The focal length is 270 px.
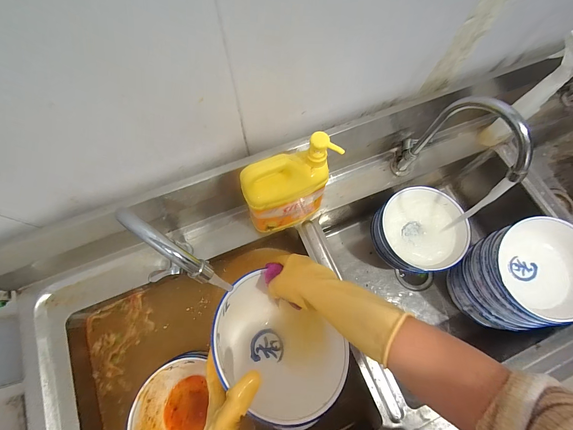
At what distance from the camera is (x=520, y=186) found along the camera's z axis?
0.65 metres

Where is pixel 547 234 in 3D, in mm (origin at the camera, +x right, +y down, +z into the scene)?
(560, 42, 571)

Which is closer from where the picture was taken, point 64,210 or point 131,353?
point 64,210

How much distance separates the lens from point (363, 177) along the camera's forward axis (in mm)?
628

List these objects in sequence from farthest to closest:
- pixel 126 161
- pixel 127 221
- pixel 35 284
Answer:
pixel 35 284
pixel 126 161
pixel 127 221

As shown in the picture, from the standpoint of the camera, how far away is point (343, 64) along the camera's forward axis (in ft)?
1.55

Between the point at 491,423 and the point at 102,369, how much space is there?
667 mm

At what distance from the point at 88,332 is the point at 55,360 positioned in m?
0.07

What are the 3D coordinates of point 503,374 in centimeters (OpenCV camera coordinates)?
(20.2, 14.8, 24.7)

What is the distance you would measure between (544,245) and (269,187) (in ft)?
2.02

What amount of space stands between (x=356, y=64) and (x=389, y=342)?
0.46 metres

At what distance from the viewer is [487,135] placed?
2.154 feet

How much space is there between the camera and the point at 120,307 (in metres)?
0.59

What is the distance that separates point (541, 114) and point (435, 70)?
20.19 inches

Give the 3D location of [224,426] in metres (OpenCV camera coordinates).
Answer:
(-0.069, 0.235, 0.297)

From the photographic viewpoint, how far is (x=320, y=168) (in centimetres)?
43.6

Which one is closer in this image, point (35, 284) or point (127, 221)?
point (127, 221)

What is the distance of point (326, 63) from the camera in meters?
0.46

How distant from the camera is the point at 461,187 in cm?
81.0

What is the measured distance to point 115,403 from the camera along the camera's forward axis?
0.54 m

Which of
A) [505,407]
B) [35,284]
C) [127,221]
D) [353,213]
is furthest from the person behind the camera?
[353,213]

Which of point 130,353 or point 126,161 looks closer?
point 126,161

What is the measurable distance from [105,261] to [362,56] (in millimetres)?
645
